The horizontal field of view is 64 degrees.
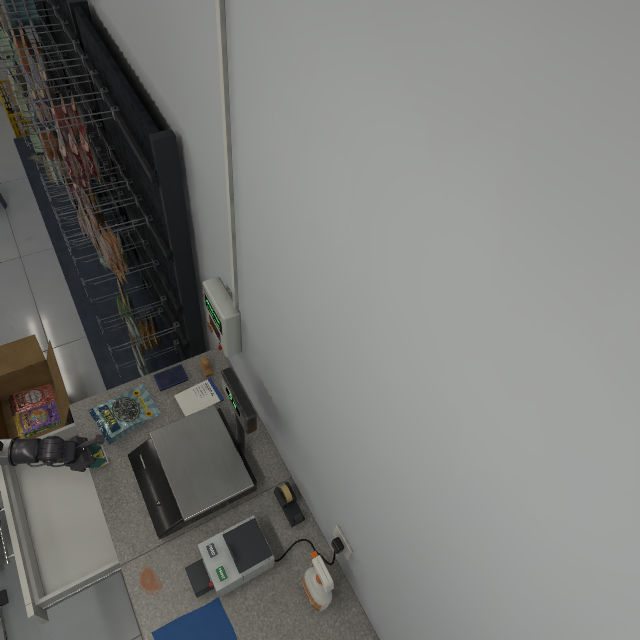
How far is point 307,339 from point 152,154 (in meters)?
0.822

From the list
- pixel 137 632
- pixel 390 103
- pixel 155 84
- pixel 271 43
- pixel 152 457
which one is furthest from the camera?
pixel 137 632

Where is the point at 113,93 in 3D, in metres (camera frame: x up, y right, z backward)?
(0.773, -0.705, -1.763)

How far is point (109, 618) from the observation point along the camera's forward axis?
86.31 inches

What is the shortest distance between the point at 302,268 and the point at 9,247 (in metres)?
3.124

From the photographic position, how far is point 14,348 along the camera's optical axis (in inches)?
102.04

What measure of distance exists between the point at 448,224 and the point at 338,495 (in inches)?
37.52

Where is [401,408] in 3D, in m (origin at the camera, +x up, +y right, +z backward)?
(-0.146, 0.135, -0.854)

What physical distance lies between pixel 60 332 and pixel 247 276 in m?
2.127

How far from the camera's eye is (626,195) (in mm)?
395

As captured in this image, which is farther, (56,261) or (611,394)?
(56,261)

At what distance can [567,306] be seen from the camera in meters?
0.481

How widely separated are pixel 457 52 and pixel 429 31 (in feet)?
0.146

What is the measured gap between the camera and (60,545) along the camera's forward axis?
168.3 cm

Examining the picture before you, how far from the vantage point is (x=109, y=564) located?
1.601m

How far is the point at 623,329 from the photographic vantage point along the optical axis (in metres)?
0.438

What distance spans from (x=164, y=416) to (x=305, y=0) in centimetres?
148.6

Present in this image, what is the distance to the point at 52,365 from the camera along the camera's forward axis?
2573 millimetres

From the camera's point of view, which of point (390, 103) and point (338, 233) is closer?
point (390, 103)

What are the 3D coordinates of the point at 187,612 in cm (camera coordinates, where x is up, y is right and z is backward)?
(-83.8, -38.0, -148.1)

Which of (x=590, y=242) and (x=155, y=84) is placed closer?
(x=590, y=242)

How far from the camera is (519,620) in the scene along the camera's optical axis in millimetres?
758

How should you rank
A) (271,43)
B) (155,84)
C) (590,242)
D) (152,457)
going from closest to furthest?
(590,242)
(271,43)
(155,84)
(152,457)
